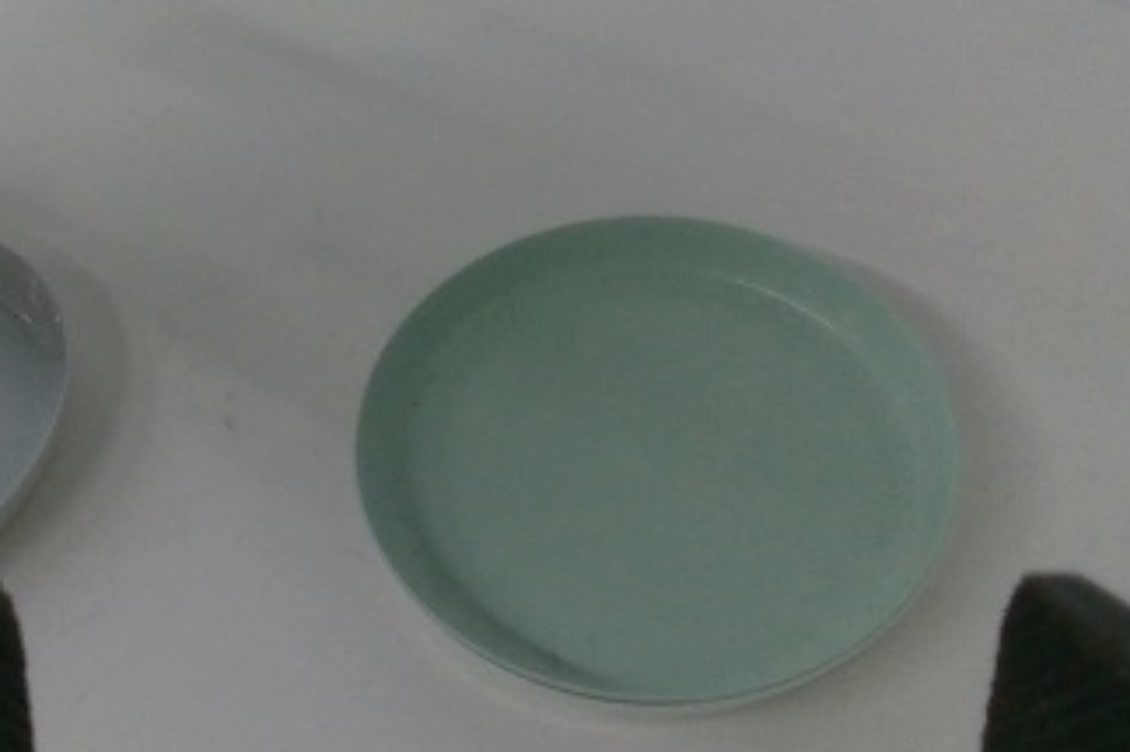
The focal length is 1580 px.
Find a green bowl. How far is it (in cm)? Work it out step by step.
Pixel: (659, 449)
Opposite edges: (358, 461), (956, 461)
Size in pixels = 956 − 358 = 598 px
True size ≈ 18.4 cm
Depth = focal length × true size / size in pixels = 1580 × 18.4 / 598 = 48.6 cm
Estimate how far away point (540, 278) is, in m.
0.56
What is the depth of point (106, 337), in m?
0.57
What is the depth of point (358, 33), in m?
0.68
